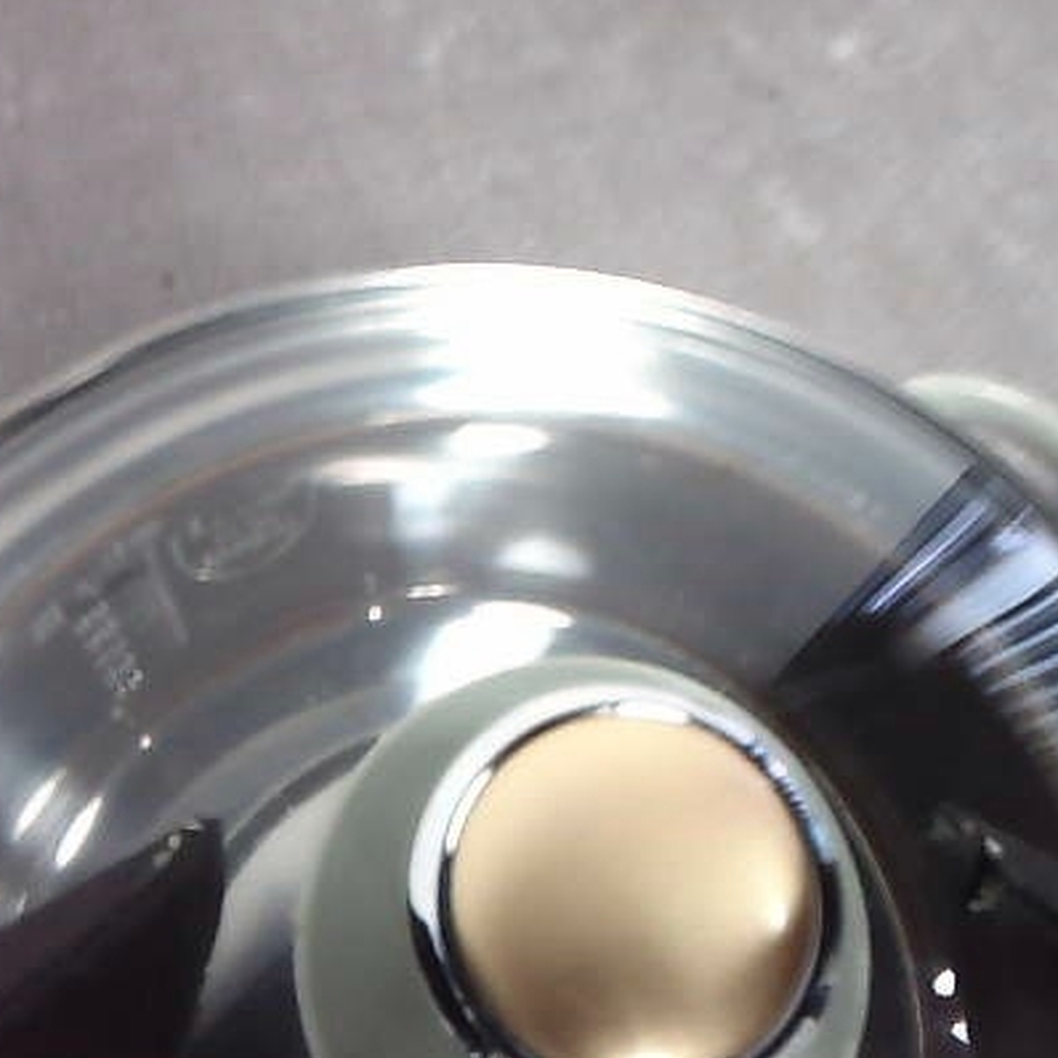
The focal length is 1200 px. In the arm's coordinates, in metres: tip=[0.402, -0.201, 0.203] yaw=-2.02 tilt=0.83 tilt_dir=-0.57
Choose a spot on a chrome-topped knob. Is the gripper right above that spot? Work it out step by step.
Chrome-topped knob: at (623, 899)
Where the gripper would land: (574, 851)
Offset right in the picture ≈ 0.004 m
Offset up in the picture ≈ -0.006 m
Picture right, in the arm's axes = (cos(yaw), sin(yaw)) = (cos(-2.02), sin(-2.02)) = (-0.434, -0.901)
Picture up, in the arm's axes = (-sin(yaw), cos(yaw)) = (0.901, -0.434)
Move = offset right × picture right + offset up × picture up = 0.004 × (-0.434, -0.901) + (-0.006) × (0.901, -0.434) = (-0.007, -0.001) m
Target = tip + move = (0.402, -0.201) + (-0.007, -0.001) = (0.395, -0.202) m
Length of the move = √((-0.007)² + (-0.001)²) = 0.007 m
Lined up (within 0.02 m)? 0.007 < 0.02, so yes
